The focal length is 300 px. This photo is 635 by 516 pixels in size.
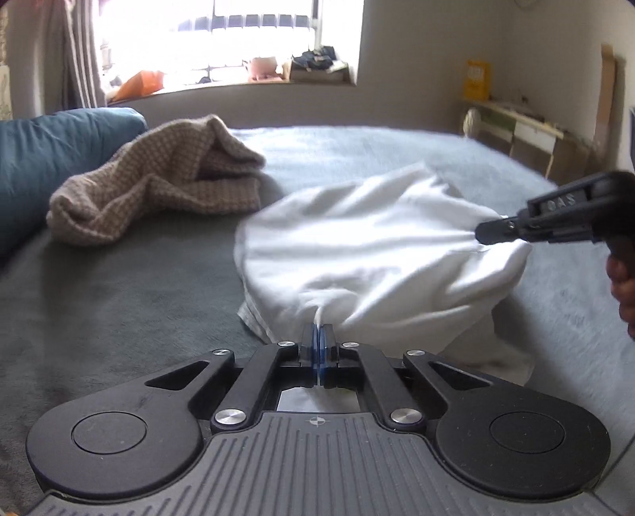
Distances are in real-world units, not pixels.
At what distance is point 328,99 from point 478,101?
91.0cm

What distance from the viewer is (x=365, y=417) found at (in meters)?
0.06

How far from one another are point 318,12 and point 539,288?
93.21 inches

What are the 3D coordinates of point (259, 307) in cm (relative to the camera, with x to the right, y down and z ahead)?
(-4.6, 3.5, 22.3)

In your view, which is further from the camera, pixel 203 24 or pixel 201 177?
pixel 203 24

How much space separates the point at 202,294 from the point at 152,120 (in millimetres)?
1460

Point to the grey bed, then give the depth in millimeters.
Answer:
[119, 286], 273 millimeters

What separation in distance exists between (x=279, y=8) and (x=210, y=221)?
217.6cm

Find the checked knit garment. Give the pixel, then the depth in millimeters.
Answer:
[159, 179], 377 millimeters

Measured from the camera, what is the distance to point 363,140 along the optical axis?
78.7cm

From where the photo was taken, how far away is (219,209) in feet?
1.28

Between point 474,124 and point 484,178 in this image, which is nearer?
point 484,178

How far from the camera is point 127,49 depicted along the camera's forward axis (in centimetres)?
139.0

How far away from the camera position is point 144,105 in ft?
3.91

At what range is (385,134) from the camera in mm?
881

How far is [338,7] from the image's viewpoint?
1.41m

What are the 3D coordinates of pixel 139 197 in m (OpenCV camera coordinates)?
(-0.255, -0.092, 0.360)

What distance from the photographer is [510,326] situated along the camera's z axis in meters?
0.25

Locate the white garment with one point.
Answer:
(377, 246)

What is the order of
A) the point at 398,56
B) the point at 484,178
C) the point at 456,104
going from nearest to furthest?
the point at 484,178 < the point at 398,56 < the point at 456,104
